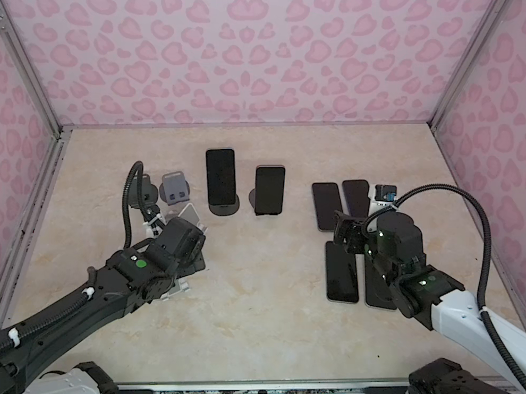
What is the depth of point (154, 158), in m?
1.156
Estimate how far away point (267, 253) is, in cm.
96.7
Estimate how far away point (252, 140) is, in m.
1.201
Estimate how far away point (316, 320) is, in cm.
86.2
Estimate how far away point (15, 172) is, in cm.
106.0
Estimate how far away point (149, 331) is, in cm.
84.6
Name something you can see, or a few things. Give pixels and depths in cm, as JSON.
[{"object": "grey round phone stand", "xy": [174, 189], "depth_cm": 102.8}]
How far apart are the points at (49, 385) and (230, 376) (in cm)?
36.9
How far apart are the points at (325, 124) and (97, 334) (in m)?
0.859
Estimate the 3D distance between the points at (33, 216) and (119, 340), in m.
0.427
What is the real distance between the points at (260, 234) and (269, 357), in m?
0.282
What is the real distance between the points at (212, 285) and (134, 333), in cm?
19.3
